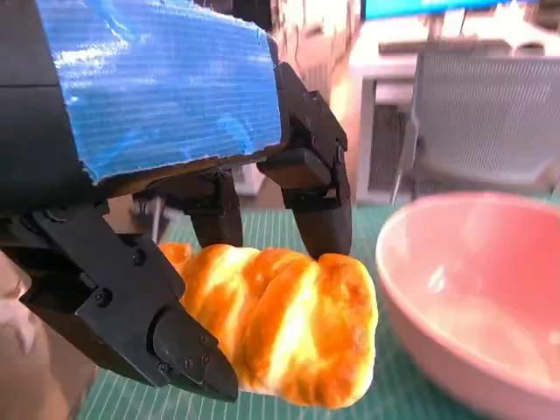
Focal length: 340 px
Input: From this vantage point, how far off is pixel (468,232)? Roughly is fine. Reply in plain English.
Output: Depth: 33 centimetres.
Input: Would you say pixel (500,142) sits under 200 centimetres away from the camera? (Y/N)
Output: Y
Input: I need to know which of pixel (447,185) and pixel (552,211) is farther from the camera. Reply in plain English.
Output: It's pixel (447,185).
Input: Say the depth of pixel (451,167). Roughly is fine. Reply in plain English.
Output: That's 111 centimetres.
